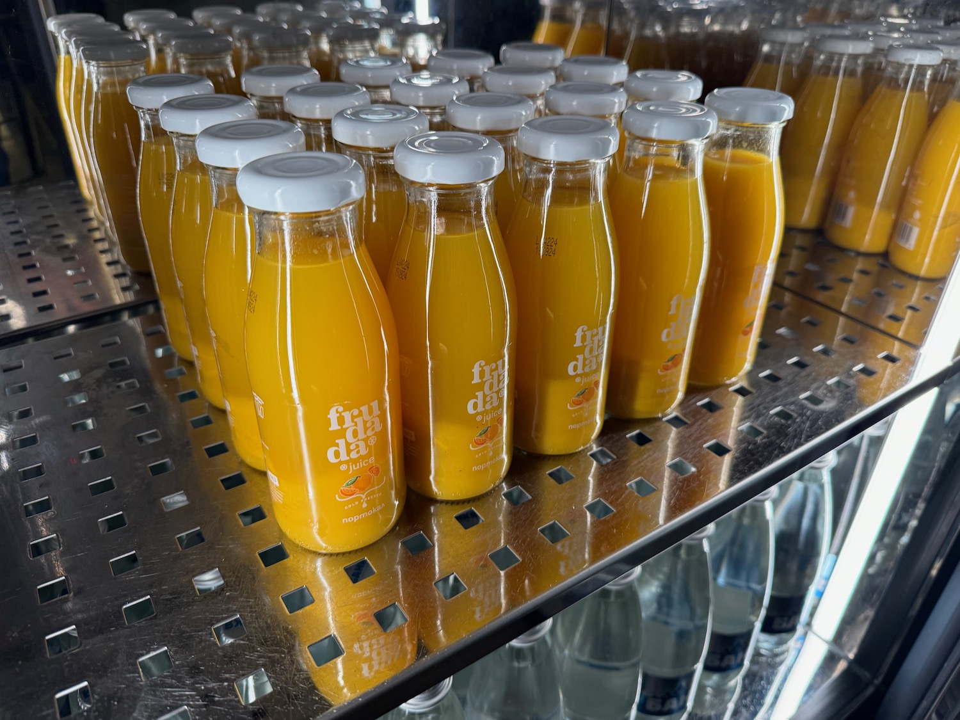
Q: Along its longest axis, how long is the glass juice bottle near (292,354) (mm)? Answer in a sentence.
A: A ruler laid along the glass juice bottle near (292,354) would read about 160 millimeters.
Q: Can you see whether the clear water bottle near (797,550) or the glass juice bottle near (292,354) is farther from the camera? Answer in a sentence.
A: Between the clear water bottle near (797,550) and the glass juice bottle near (292,354), the more distant from the lens is the clear water bottle.
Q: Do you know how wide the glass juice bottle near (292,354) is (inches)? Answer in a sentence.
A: The span of the glass juice bottle near (292,354) from edge to edge is 2.3 inches.
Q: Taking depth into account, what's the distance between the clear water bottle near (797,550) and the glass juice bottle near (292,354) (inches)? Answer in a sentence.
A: The estimated distance from the glass juice bottle near (292,354) to the clear water bottle near (797,550) is 22.8 inches.
